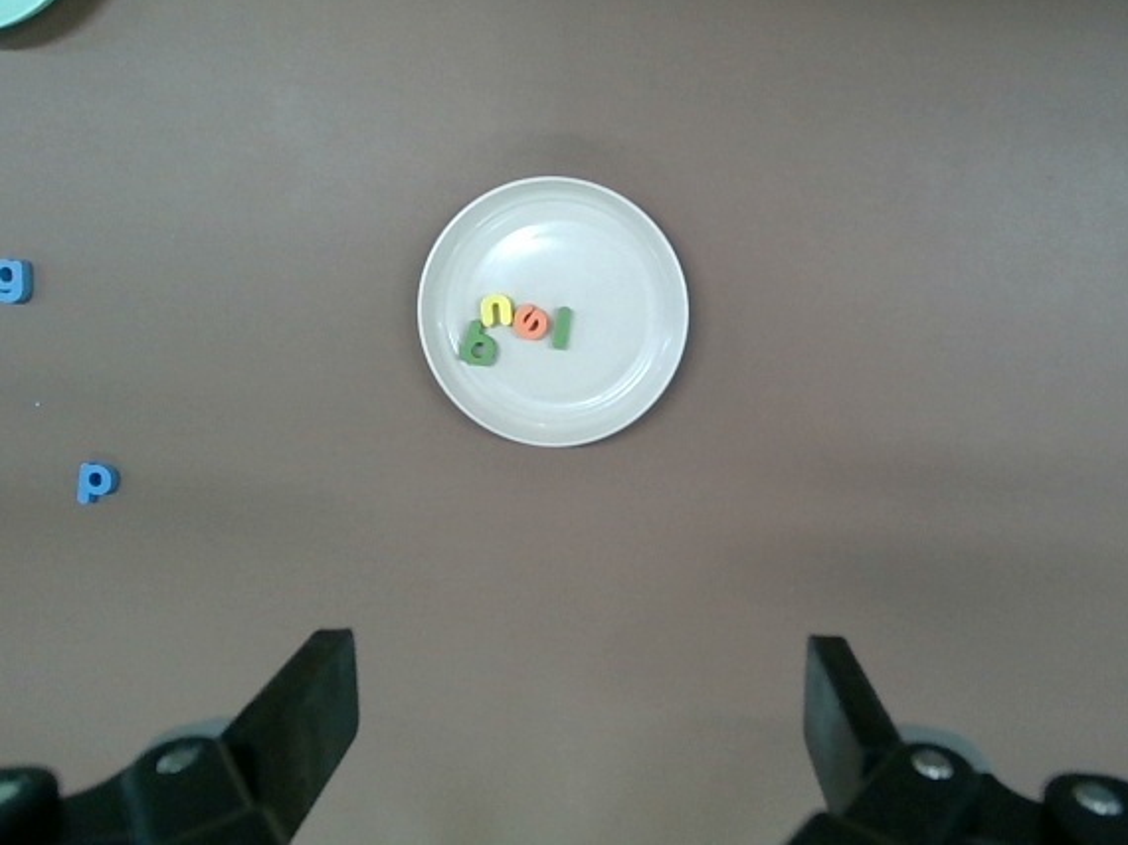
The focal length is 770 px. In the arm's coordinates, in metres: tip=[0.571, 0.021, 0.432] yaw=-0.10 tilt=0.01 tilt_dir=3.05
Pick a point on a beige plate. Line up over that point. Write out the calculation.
Beige plate: at (596, 390)
Where the gripper would land: (622, 387)
Offset right in the picture ≈ -0.020 m
Offset up in the picture ≈ -0.003 m
Picture right, in the arm's axes = (cos(yaw), sin(yaw)) = (cos(-0.10), sin(-0.10)) = (0.995, -0.100)
Picture up, in the arm's axes = (-sin(yaw), cos(yaw)) = (0.100, 0.995)
Move = offset right × picture right + offset up × picture up = -0.020 × (0.995, -0.100) + (-0.003) × (0.100, 0.995) = (-0.020, -0.001) m
New position = tip + move = (0.571, 0.021) + (-0.020, -0.001) = (0.551, 0.020) m
Distance to move = √((-0.020)² + (-0.001)²) = 0.02002 m
Lined up already (within 0.02 m)? 0.02002 ≥ 0.02, so no
